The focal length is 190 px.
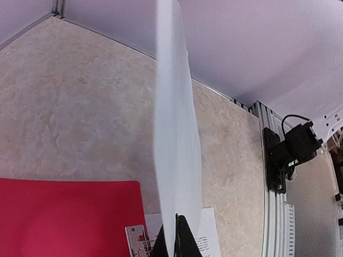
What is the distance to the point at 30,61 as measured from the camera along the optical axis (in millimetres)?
308

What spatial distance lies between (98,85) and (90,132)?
0.359 feet

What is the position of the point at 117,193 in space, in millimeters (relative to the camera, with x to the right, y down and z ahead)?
(-81, 96, 264)

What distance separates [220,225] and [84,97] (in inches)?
13.58

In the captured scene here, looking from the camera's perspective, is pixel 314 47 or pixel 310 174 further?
pixel 310 174

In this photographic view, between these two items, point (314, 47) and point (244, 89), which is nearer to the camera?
point (314, 47)

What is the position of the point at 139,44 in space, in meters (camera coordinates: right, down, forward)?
(-0.098, -0.250, 0.519)

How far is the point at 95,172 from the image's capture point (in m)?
0.27

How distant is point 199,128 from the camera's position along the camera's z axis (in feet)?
1.35

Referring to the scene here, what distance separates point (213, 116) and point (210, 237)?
0.914ft

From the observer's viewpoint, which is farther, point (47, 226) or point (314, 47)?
point (314, 47)

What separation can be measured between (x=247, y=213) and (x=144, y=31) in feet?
1.77

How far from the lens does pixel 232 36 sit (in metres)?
0.45

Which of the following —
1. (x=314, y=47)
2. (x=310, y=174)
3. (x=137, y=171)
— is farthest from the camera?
(x=310, y=174)

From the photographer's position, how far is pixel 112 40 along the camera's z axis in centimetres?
45.1

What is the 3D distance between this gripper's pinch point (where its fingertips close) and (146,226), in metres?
0.19

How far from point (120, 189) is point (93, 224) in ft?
0.23

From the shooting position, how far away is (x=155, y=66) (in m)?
0.46

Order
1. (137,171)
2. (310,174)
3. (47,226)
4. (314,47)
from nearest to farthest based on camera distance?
(47,226) < (137,171) < (314,47) < (310,174)

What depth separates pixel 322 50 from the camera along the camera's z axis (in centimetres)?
39.9

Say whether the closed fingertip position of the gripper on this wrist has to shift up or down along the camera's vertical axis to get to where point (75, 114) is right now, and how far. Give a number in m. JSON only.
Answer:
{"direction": "up", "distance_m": 0.077}

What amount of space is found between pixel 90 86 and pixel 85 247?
28.5cm

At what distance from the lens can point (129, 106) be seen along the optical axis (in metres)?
0.36

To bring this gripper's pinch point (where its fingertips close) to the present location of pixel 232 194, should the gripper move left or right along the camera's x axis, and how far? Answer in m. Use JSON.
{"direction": "right", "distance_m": 0.121}

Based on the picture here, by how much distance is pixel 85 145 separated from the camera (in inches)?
11.14

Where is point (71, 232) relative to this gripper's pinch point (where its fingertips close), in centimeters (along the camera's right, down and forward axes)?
(-13.7, 8.9, 10.9)

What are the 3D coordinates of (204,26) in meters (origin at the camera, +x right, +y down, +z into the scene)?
(0.087, -0.272, 0.452)
